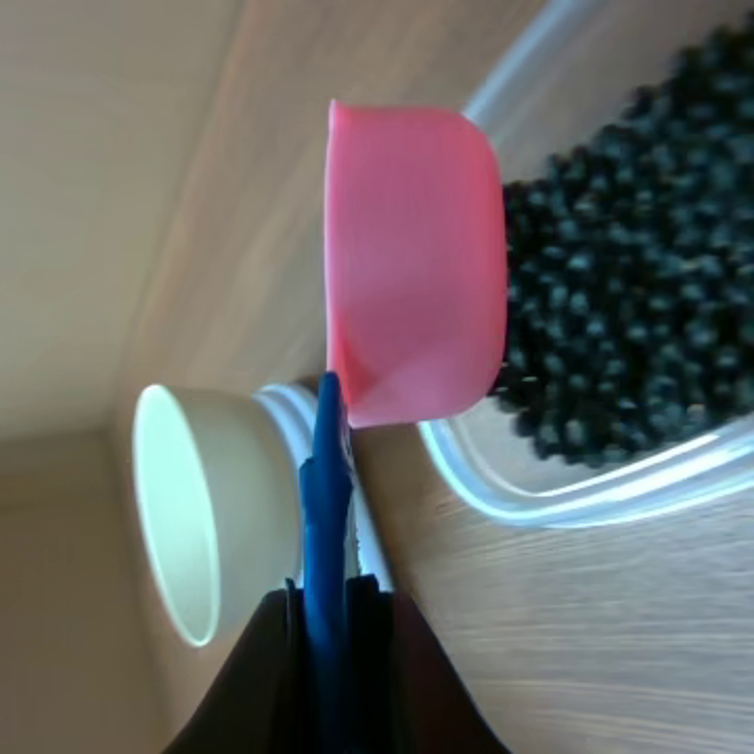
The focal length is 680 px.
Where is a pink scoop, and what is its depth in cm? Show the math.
Pixel: (415, 212)
Opposite edges: (415, 109), (415, 419)
Size in pixels = 419 - 109 = 310 px
Real size ≈ 6.3 cm
Distance = focal length · real size / size in pixels = 680 · 6.3 / 310 = 13.8 cm
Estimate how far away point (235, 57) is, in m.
0.505
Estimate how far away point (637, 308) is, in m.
0.200
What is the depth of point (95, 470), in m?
1.161
